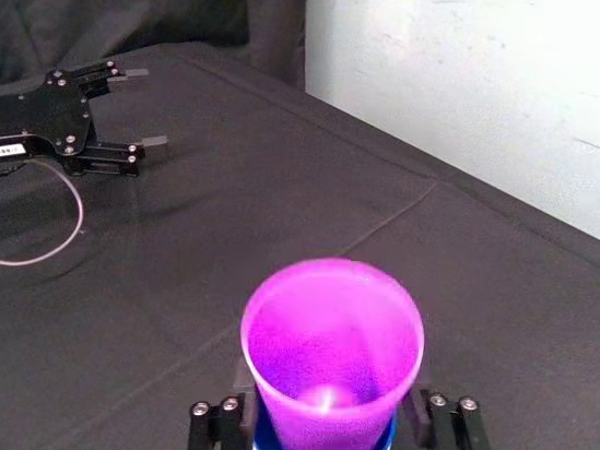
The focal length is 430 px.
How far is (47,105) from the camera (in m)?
0.320

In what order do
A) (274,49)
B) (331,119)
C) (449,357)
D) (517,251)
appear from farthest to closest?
1. (274,49)
2. (331,119)
3. (517,251)
4. (449,357)

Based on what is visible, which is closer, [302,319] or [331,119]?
[302,319]

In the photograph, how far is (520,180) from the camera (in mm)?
717

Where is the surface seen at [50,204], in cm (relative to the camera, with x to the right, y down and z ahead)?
(-25.3, -2.1, 43.7)

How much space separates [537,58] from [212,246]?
1.780 feet

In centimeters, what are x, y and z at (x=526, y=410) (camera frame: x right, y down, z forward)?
(14.7, 12.0, 27.4)

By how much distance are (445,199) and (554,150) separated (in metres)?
0.334

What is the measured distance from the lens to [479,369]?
296 mm

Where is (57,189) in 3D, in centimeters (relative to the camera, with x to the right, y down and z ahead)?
(-25.7, -3.8, 45.6)

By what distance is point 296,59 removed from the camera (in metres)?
0.846

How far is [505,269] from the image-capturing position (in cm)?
36.5

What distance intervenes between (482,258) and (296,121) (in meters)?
0.296

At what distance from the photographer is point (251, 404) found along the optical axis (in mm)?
151

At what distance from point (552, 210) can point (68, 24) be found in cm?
82.8

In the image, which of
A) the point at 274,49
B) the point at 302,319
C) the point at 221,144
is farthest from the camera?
the point at 274,49

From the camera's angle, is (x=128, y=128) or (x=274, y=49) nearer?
(x=128, y=128)

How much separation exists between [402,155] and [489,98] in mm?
305

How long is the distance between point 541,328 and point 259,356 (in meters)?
0.253

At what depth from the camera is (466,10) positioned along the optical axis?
66.8 centimetres

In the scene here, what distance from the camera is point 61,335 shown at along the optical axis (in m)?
0.320

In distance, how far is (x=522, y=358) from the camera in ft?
0.989
